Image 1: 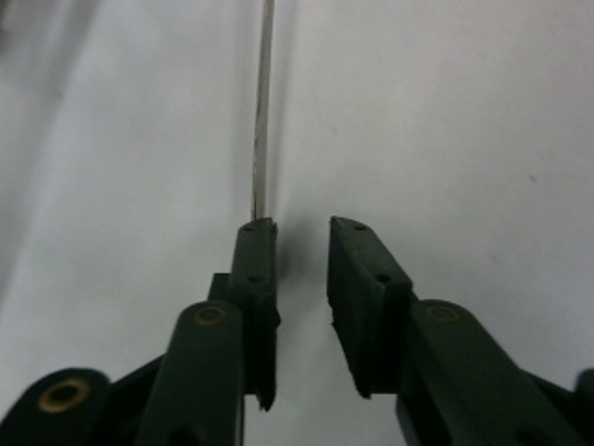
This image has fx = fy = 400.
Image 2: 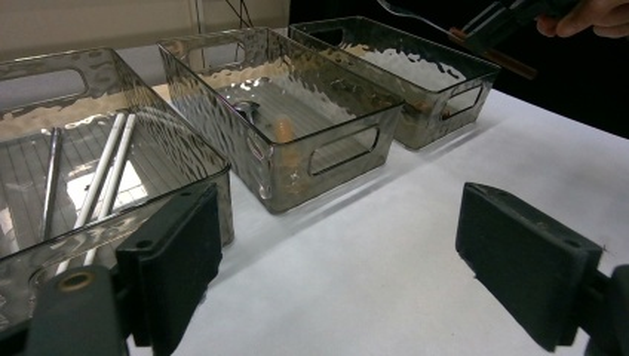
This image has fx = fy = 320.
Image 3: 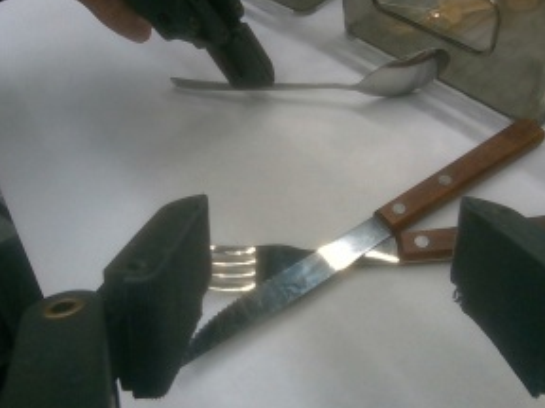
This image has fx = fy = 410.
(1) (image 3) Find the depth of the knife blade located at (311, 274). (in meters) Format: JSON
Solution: {"answer_m": 0.19}
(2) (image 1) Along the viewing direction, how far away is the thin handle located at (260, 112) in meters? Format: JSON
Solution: {"answer_m": 0.11}
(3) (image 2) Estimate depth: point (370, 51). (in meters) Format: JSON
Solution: {"answer_m": 0.56}
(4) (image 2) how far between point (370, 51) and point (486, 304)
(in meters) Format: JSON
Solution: {"answer_m": 0.46}
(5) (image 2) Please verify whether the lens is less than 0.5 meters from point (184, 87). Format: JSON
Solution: {"answer": true}
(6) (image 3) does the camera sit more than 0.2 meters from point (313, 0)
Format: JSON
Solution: {"answer": true}
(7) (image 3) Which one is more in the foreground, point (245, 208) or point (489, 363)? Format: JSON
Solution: {"answer": "point (489, 363)"}
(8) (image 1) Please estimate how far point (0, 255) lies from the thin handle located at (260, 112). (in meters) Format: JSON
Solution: {"answer_m": 0.09}
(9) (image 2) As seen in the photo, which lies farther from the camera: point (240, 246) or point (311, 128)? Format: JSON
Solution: {"answer": "point (311, 128)"}
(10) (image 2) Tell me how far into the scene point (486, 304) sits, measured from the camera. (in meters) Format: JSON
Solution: {"answer_m": 0.23}
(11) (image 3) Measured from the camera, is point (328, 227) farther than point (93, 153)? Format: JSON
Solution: {"answer": false}
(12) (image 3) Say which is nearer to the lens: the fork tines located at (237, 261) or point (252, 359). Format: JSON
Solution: {"answer": "point (252, 359)"}
